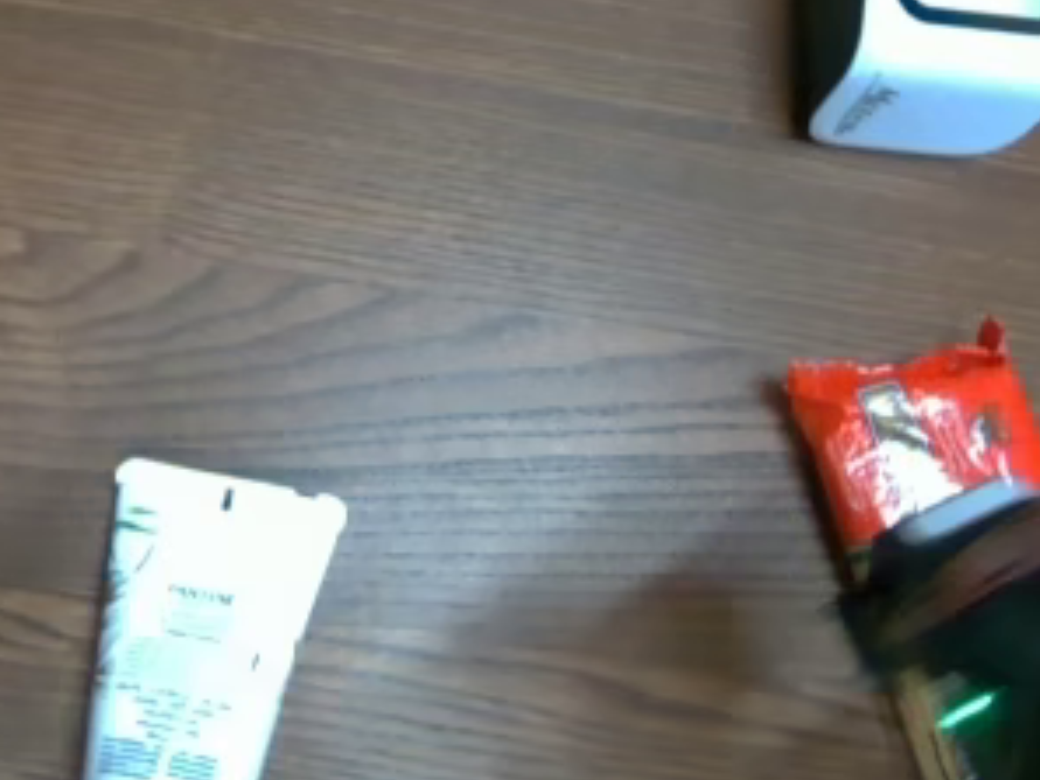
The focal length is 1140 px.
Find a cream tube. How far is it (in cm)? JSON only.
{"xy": [222, 547], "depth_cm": 36.9}
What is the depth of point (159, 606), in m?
0.356
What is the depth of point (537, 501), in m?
0.406
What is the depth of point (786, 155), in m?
0.458
